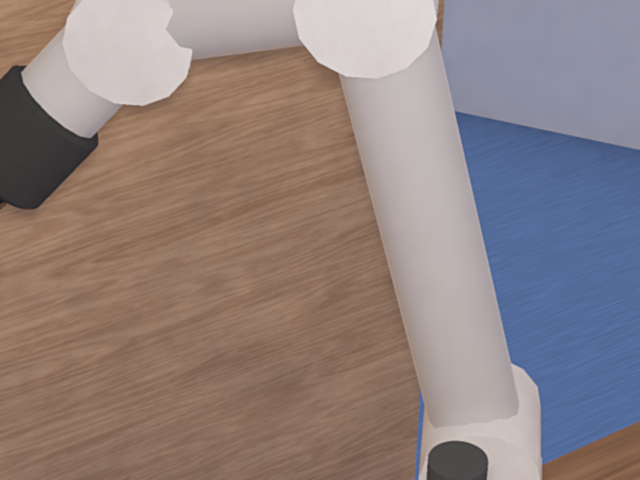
The actual distance between the spot at column 493, row 391 and the spot at column 102, row 426 is close to 0.49 m.
From the spot at column 264, row 390 to the spot at column 550, row 476 it is 0.36 m.
The estimated depth of the spot at column 534, row 435 from the camera is 1.05 m.
In this image, the depth of the spot at column 102, row 426 is roughly 1.42 m.
Measured from the camera, the spot at column 264, row 390 is 1.51 m away.
The spot at column 550, row 476 has a depth from the camera of 1.22 m.
